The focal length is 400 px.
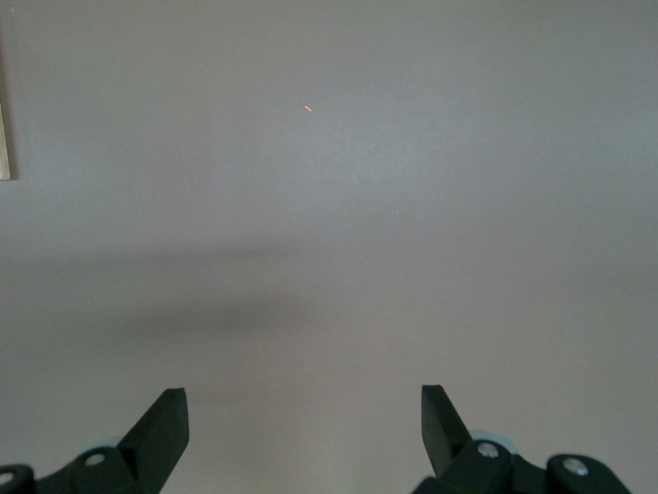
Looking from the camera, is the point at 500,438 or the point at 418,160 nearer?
the point at 418,160

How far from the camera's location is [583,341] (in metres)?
0.634

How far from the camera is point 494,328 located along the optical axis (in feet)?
2.037

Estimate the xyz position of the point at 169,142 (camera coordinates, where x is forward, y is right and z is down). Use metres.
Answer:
(0.551, -0.226, -0.148)

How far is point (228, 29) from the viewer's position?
21.20 inches

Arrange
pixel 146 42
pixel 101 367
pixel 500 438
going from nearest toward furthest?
pixel 146 42
pixel 101 367
pixel 500 438

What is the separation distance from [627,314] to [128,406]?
795mm

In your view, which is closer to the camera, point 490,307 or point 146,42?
point 146,42

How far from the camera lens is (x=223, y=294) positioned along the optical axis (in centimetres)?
58.3

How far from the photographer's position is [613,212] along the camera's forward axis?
611 mm

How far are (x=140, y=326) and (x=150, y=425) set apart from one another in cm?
51.3

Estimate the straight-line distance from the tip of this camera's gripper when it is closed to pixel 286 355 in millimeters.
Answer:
454

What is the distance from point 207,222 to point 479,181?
0.403 meters

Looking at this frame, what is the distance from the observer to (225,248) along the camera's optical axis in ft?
1.887

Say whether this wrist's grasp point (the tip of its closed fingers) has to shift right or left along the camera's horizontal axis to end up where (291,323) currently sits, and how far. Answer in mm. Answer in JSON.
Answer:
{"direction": "left", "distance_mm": 49}

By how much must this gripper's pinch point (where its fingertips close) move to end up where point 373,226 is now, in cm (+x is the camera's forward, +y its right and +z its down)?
(42.3, 7.3, -9.2)

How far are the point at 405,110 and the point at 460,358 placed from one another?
386mm

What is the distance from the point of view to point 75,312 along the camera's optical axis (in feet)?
1.874

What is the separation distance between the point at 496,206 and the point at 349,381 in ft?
1.141

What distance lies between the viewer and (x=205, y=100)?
0.548 meters

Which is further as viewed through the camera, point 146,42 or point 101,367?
point 101,367

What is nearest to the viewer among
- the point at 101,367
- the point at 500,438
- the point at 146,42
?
the point at 146,42

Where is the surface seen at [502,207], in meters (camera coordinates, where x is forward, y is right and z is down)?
(0.597, 0.257, -0.062)

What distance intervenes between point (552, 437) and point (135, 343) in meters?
0.681

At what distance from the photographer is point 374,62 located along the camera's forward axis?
1.830 ft

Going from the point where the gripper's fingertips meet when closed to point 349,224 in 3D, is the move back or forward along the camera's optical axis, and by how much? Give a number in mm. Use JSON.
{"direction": "forward", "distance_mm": 420}

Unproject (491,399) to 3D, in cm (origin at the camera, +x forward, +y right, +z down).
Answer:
(63.6, 25.8, 24.3)
